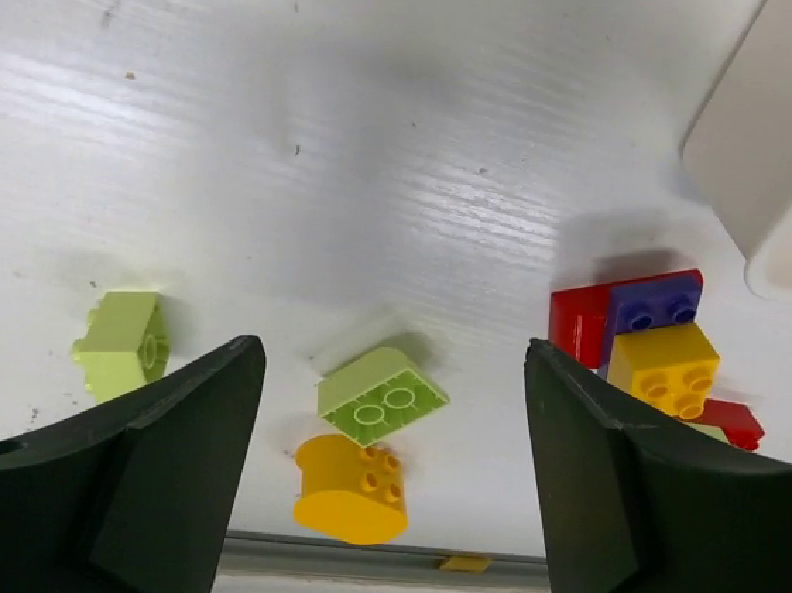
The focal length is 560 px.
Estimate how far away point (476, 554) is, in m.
0.39
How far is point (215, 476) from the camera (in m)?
0.12
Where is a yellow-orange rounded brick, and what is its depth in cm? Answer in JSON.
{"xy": [349, 489], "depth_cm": 25.9}
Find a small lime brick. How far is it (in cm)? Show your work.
Location: (122, 345)
Endpoints: (73, 361), (165, 322)
Size in the image = √((165 - 73)² + (361 - 322)²) = 100 px
Actual size ≈ 3.5 cm
Depth = focal length × actual size / size in the image = 560 × 3.5 / 100 = 19.6 cm
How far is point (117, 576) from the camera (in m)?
0.08
